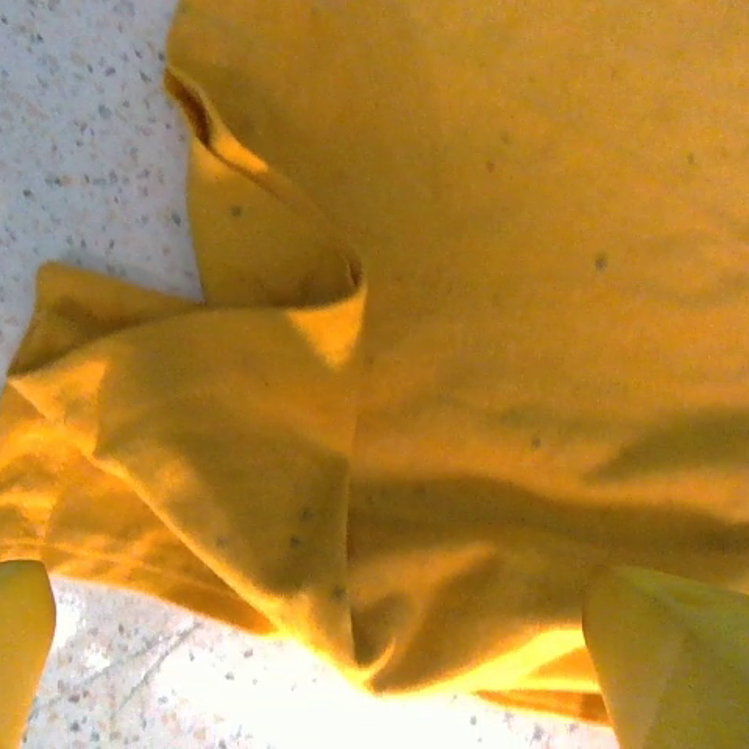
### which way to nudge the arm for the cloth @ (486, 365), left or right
right

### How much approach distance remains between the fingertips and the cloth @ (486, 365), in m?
0.083 metres

